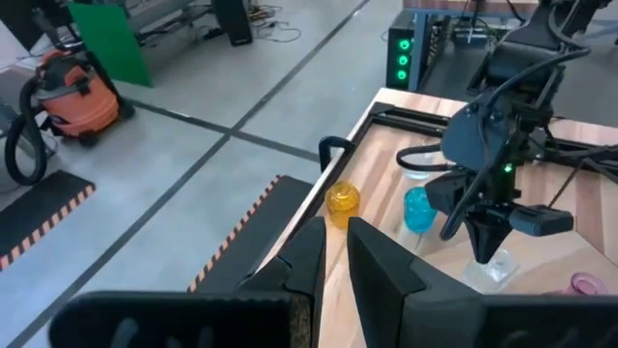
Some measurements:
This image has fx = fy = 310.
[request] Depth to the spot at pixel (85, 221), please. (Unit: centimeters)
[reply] 195
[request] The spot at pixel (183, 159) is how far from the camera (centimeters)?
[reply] 226
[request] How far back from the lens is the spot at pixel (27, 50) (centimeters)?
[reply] 350
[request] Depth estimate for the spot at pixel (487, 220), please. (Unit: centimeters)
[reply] 39
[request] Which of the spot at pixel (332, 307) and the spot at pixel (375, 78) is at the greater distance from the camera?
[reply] spot at pixel (375, 78)
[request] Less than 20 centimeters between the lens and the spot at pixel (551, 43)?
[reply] no
